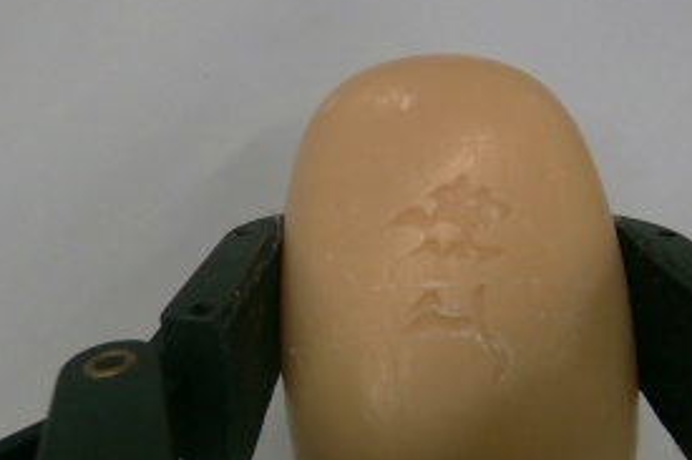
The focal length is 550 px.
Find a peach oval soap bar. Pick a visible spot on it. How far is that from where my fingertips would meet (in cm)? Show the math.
Where the fingertips would meet: pixel (436, 260), depth ≈ 11.4 cm
Peach oval soap bar: pixel (459, 345), depth ≈ 7.3 cm
Ahead = object depth − fingertip depth = 7.3 − 11.4 = -4.1 cm
Right of the fingertips ≈ 0.0 cm
Down from the fingertips ≈ 0.9 cm
Straight-line distance = √(ahead² + right² + down²) = √((-4.1)² + 0.0² + 0.9²) = 4.2 cm
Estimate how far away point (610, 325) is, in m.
0.080
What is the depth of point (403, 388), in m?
0.072
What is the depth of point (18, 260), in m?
0.153
